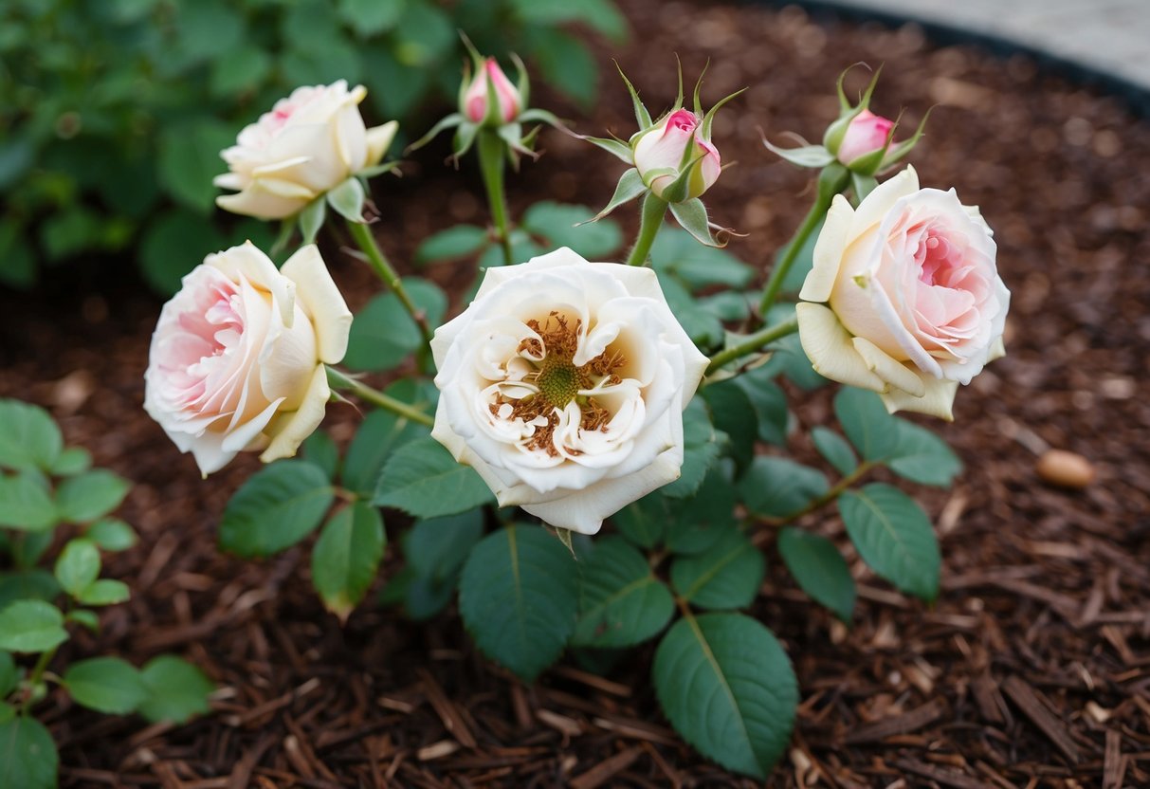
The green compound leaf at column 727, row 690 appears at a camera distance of 0.43 m.
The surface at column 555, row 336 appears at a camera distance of 0.36 m.
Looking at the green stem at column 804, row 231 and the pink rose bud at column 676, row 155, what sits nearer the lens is the pink rose bud.
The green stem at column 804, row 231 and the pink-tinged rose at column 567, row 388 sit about 0.12 m from each other.
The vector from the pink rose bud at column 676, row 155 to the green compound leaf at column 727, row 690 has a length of 0.18 m.
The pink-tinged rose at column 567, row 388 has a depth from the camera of 0.36 m.
